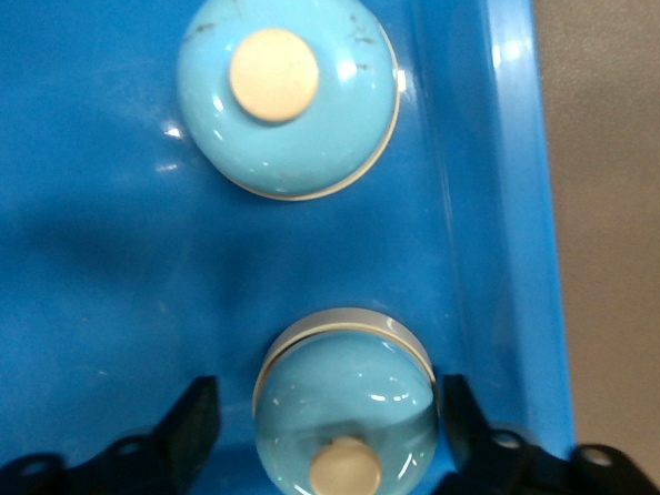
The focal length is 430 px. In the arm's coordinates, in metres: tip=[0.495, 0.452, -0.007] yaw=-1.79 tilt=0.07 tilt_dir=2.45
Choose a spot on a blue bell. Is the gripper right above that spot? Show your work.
Blue bell: pixel (346, 401)
Going straight down, the gripper lands at: (329, 386)
Gap right in the picture ≈ 0.008 m
Gap up in the picture ≈ 0.019 m (measured parallel to the ground, though from here the point appears below the landing spot)
Picture right, in the arm's axes = (cos(yaw), sin(yaw)) = (cos(-1.79), sin(-1.79)) = (-0.217, -0.976)
Picture up, in the arm's axes = (-sin(yaw), cos(yaw)) = (0.976, -0.217)
Move = gap right * picture right + gap up * picture up = 0.008 * (-0.217, -0.976) + 0.019 * (0.976, -0.217) = (0.017, -0.012) m
Goal = tip + move = (0.495, 0.452) + (0.017, -0.012) = (0.512, 0.440) m
Distance to move = sqrt(0.017^2 + (-0.012)^2) = 0.021 m
Lined up (within 0.02 m)? 0.021 >= 0.02, so no
